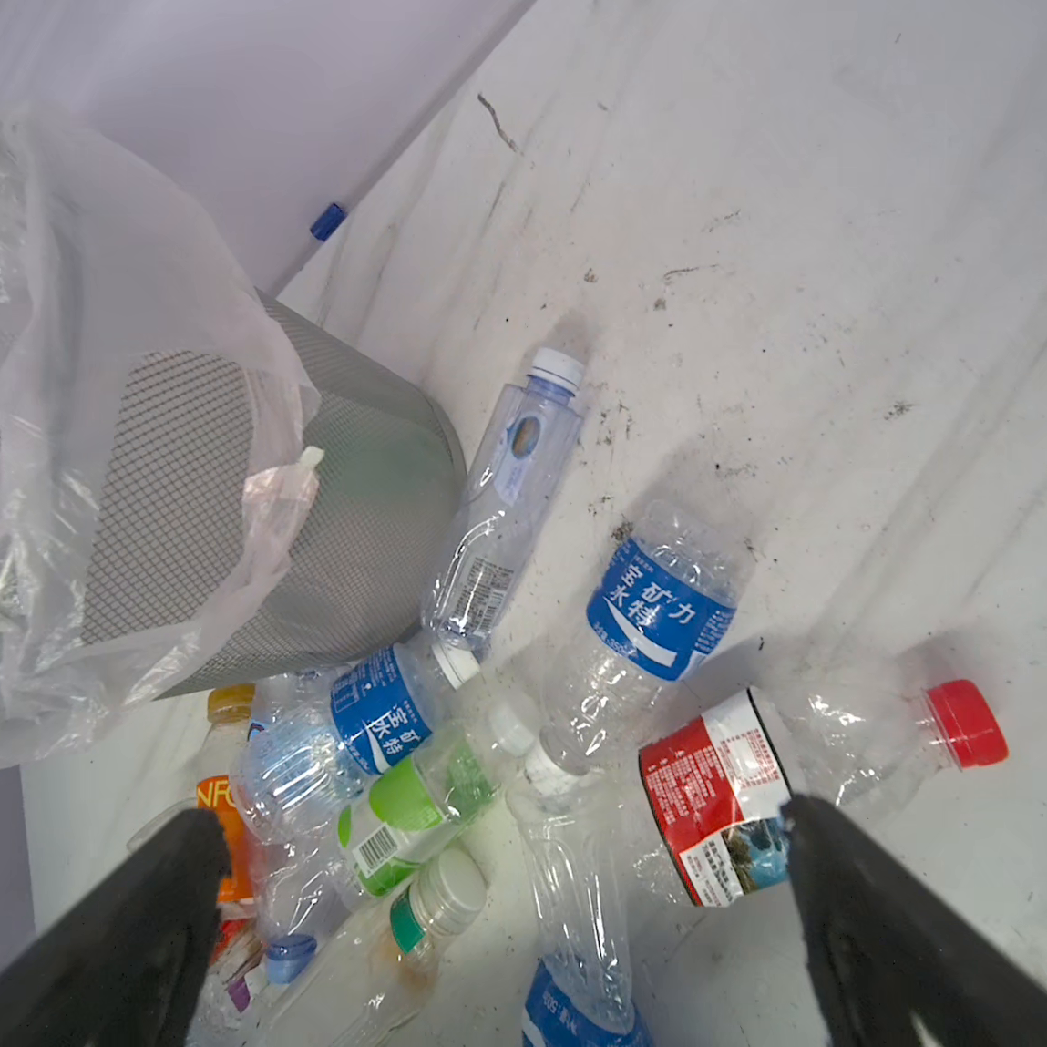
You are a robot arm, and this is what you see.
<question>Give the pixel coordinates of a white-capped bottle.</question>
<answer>(x=504, y=483)</answer>
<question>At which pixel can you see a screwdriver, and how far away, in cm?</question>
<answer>No screwdriver in view.</answer>
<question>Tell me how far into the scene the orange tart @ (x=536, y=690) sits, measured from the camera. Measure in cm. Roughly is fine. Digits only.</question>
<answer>No orange tart in this image.</answer>
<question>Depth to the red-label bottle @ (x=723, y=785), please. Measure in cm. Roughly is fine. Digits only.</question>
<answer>29</answer>
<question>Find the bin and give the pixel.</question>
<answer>(x=296, y=483)</answer>
